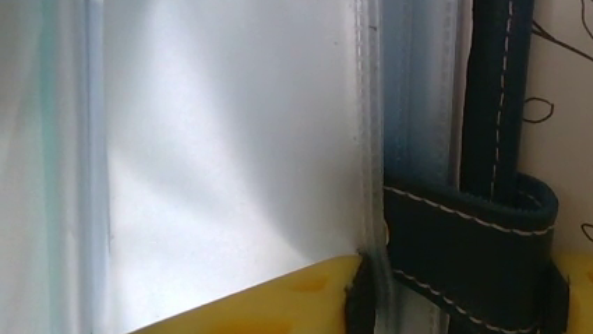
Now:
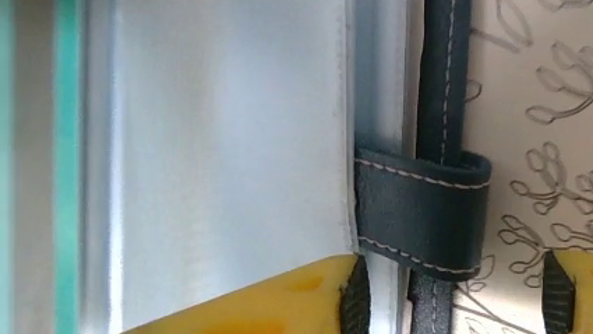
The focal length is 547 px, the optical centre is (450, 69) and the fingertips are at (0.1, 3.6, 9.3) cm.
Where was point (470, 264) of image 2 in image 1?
[526, 324]
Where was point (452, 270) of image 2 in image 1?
[505, 330]
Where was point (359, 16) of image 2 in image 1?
[395, 6]
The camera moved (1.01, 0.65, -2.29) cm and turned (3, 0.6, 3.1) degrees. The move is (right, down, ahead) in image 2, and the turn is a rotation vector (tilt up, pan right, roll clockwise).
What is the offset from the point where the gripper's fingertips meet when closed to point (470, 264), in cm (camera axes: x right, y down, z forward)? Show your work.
In image 1: (526, 324)
Lens distortion: small
Without the rotation = (526, 324) rotated by (-3, -0.6, -3.1) degrees = (537, 355)
Disparity in y = 355 − 264 = 91 px
Pixels from centre = 355 − 69 = 286 px
Depth = (focal length × move down − pixels from centre × move ahead) / disparity = (547 × 0.65 − 286 × (-2.29)) / 91 = (355.55 − (-654.94)) / 91 = 1010.49 / 91 = 11.1 cm
Right of the camera = (x − centre x) × depth / focal length = (470 − 450) × 11.1 / 547 = 0.4 cm
Down from the camera = (y − centre y) × depth / focal length = (264 − 69) × 11.1 / 547 = 4.0 cm
From the fingertips = (right, down, depth) − fingertips = (0.4, 4.0, 11.1) − (0.1, 3.6, 9.3) = (0.3, 0.4, 1.8) cm
If I closed now, would that point be between the fingertips? maybe
